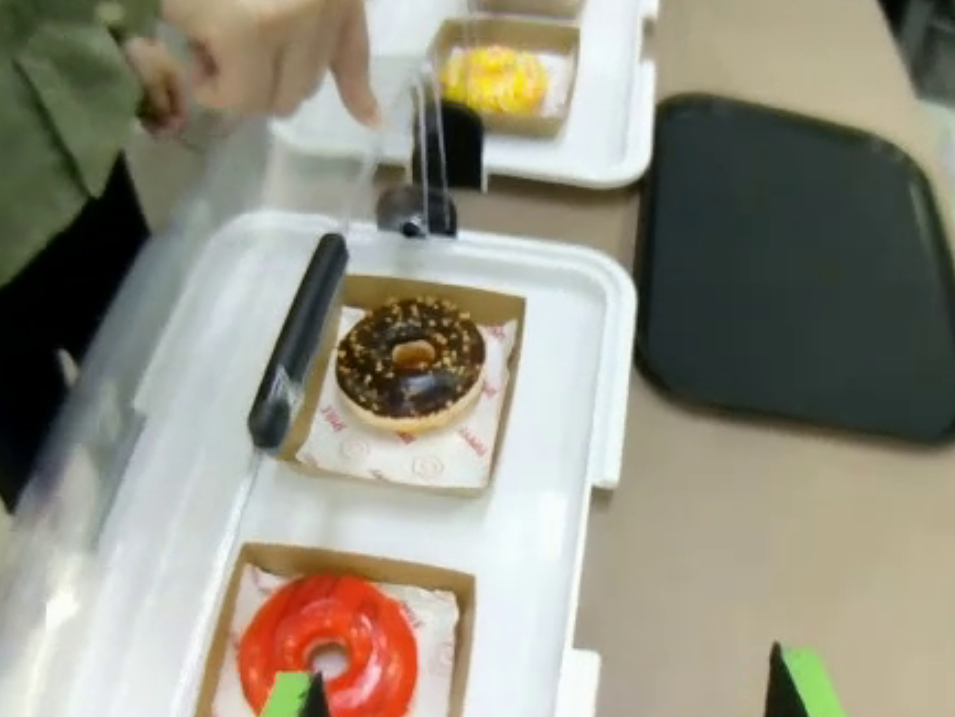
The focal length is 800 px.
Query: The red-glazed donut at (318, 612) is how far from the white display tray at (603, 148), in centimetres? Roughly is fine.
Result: ~44 cm
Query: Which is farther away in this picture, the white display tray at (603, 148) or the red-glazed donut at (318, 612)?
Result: the white display tray
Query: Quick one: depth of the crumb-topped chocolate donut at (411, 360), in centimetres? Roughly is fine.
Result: ~50 cm
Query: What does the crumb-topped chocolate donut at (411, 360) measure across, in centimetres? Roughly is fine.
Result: ~9 cm
